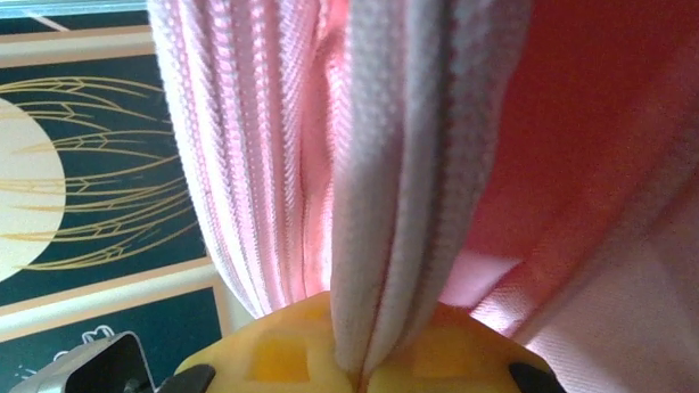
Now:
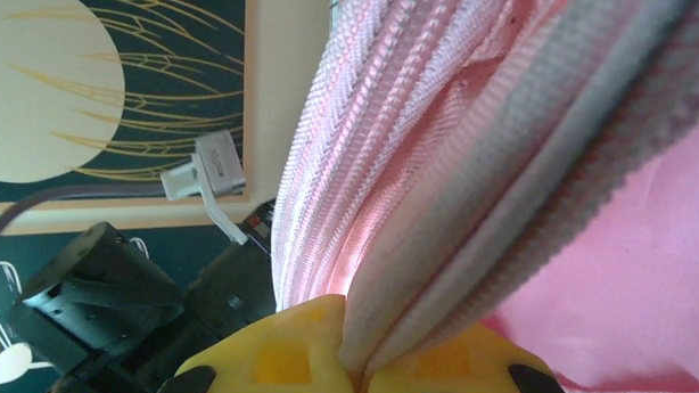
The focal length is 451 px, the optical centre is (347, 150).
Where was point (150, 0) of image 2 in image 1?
[76, 84]
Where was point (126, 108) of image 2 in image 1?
[69, 194]
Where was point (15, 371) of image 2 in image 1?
out of view
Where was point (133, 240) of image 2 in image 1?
[99, 330]
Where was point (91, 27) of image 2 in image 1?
[20, 122]
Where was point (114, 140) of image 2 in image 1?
[61, 229]
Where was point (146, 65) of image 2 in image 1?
[82, 147]
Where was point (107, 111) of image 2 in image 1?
[49, 201]
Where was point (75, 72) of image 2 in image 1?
[11, 169]
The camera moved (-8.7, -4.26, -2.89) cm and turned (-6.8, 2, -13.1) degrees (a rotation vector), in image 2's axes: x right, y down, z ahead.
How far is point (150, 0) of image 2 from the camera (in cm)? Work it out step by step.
Same point in image 1: (76, 84)
Lens distortion: small
Corrected for the turn = (76, 84) rotated by (6.8, -2, 13.1) degrees = (74, -39)
Shift in x = 74 − 150 = -76 px
Pixels from centre = 74 − 347 = -273 px
Depth = (focal length × move right − pixels from centre × move ahead) ÷ shift = (451 × (-8.7) − (-273) × (-2.89)) ÷ (-76) = (-3923.7 − 788.97) ÷ (-76) = -4712.67 ÷ (-76) = 62.0 cm
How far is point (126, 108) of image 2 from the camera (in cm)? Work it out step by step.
Same point in image 1: (69, 194)
Lens distortion: small
Corrected for the turn = (69, 194) rotated by (6.8, -2, 13.1) degrees = (49, 74)
Shift in x = 49 − 126 = -77 px
Pixels from centre = 49 − 347 = -298 px
Depth = (focal length × move right − pixels from centre × move ahead) ÷ shift = (451 × (-8.7) − (-298) × (-2.89)) ÷ (-77) = (-3923.7 − 861.22) ÷ (-77) = -4784.92 ÷ (-77) = 62.1 cm
